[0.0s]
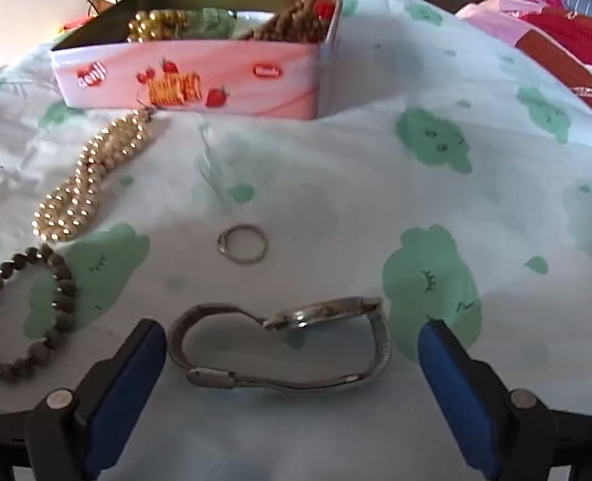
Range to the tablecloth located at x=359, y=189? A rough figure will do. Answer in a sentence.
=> It's 17 centimetres away.
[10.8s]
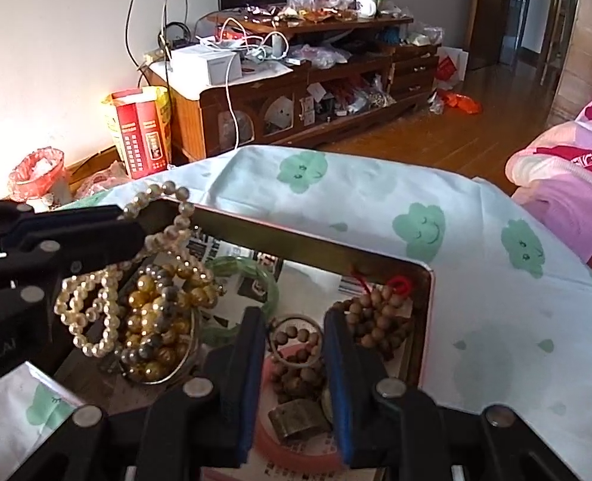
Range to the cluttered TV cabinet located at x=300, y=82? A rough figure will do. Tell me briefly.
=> Looks like 125 centimetres.
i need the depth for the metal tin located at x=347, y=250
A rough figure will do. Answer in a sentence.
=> I'd estimate 22 centimetres.
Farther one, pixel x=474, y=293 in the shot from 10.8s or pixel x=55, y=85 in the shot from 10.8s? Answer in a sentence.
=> The farther one is pixel x=55, y=85 in the shot from 10.8s.
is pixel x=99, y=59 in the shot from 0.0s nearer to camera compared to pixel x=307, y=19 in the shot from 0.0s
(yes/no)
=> yes
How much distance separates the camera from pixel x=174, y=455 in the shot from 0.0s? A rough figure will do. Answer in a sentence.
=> It's roughly 10 centimetres from the lens.
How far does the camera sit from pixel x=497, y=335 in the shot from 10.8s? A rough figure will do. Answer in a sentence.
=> It's about 22 centimetres away.
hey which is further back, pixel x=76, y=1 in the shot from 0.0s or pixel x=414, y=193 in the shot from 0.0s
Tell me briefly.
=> Pixel x=76, y=1 in the shot from 0.0s.
